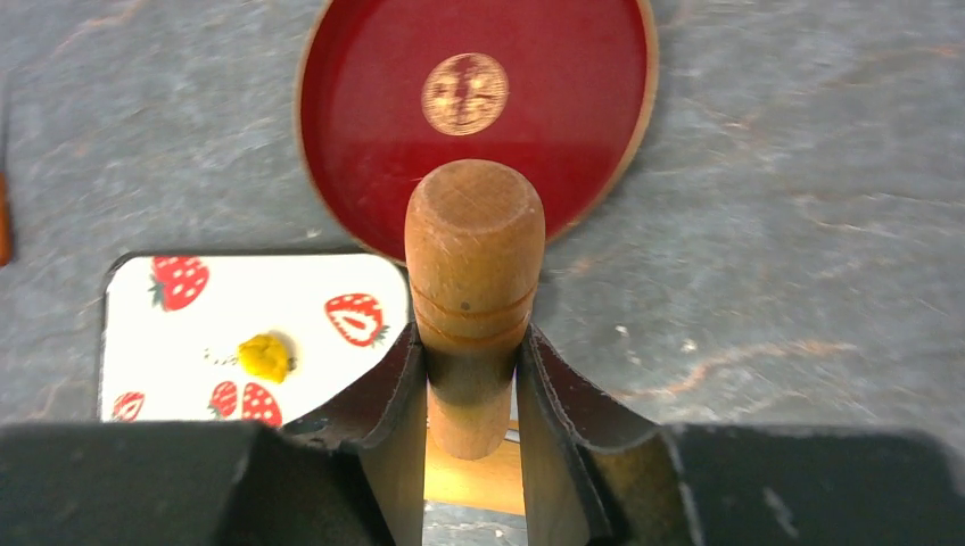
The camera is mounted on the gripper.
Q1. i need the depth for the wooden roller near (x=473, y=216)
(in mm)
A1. 94 millimetres

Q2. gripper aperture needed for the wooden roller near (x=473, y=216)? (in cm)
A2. 2.7 centimetres

